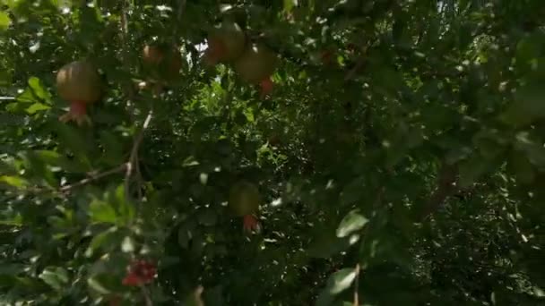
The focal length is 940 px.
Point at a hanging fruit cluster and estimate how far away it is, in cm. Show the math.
Pixel: (241, 55)
Endpoints: (211, 30), (272, 84)
Span in pixels = √((272 − 211)² + (84 − 30)²) = 81 px
True span ≈ 13.1 cm
Depth = focal length × true span / span in pixels = 940 × 13.1 / 81 = 152.0 cm
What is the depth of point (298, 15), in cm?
143.8
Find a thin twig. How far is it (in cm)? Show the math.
Pixel: (93, 178)
Endpoints: (59, 191), (127, 165)
Span in pixels = √((127 − 59)² + (191 − 165)²) = 73 px
True span ≈ 10.4 cm
Depth = focal length × true span / span in pixels = 940 × 10.4 / 73 = 133.9 cm
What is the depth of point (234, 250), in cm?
170.3
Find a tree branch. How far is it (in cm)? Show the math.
Pixel: (135, 153)
Endpoints: (126, 197), (151, 108)
Span in pixels = √((151 − 126)² + (197 − 108)²) = 92 px
True span ≈ 12.9 cm
Depth = focal length × true span / span in pixels = 940 × 12.9 / 92 = 131.8 cm
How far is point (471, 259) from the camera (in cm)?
199.3
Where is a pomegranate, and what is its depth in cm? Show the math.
Pixel: (78, 89)
Endpoints: (77, 123), (79, 61)
Span in pixels = √((79 − 77)² + (123 − 61)²) = 62 px
True span ≈ 9.6 cm
Depth = focal length × true span / span in pixels = 940 × 9.6 / 62 = 145.5 cm
